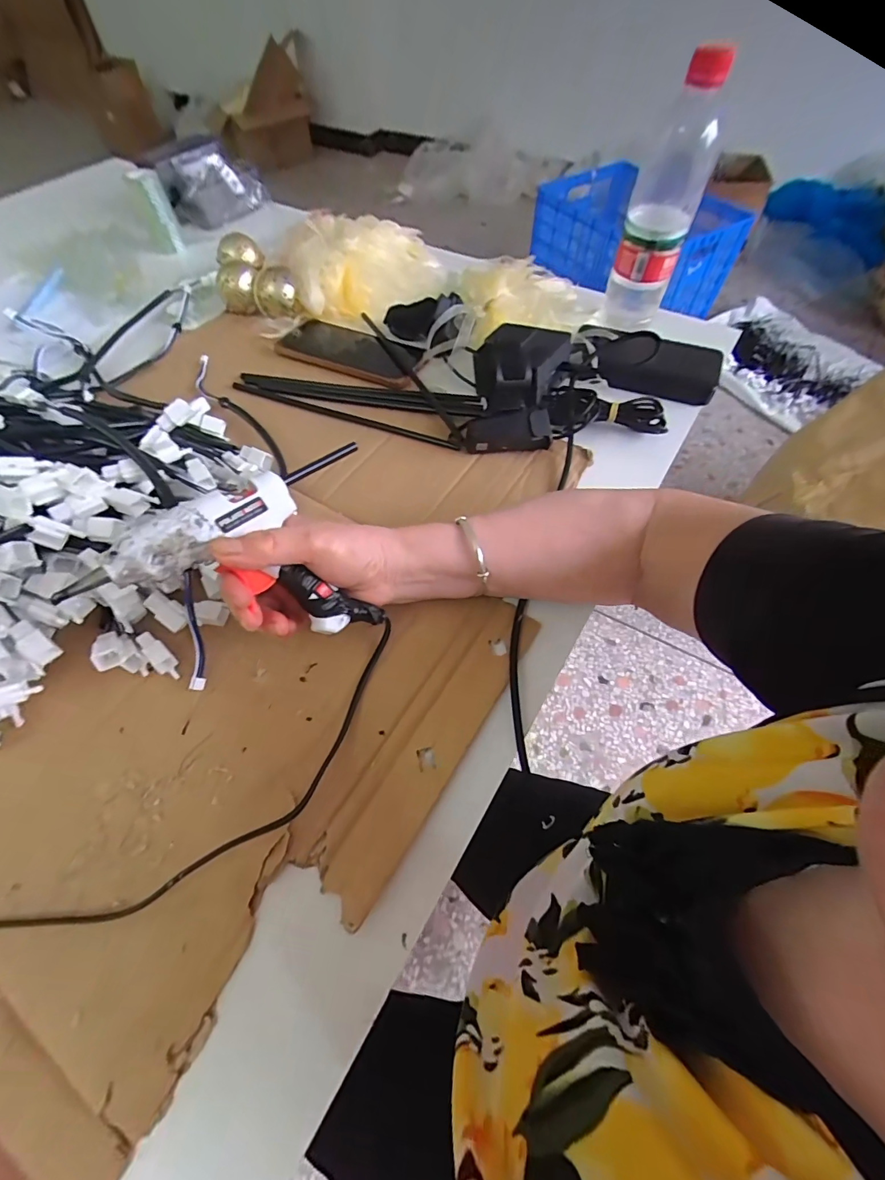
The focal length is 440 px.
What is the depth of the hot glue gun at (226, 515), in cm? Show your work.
Edge pixels: (75, 583), (382, 620)
True size ≈ 19.1 cm
Size in the image = √((382 − 75)² + (620 − 583)²) = 309 px
Depth = focal length × true size / size in the image = 440 × 19.1 / 309 = 27.2 cm
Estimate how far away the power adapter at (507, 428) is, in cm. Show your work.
Edge pixels: (465, 435), (551, 428)
True size ≈ 8.0 cm
Size in the image = √((551 − 465)² + (435 − 428)²) = 86 px
Depth = focal length × true size / size in the image = 440 × 8.0 / 86 = 40.9 cm
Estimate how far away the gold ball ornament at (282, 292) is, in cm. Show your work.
Edge pixels: (278, 264), (278, 318)
True size ≈ 6.7 cm
Size in the image = 318 − 264 = 54 px
Depth = focal length × true size / size in the image = 440 × 6.7 / 54 = 54.6 cm
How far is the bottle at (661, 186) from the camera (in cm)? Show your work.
Edge pixels: (726, 43), (616, 330)
True size ≈ 30.1 cm
Size in the image = √((726 − 616)² + (330 − 43)²) = 307 px
Depth = focal length × true size / size in the image = 440 × 30.1 / 307 = 43.1 cm
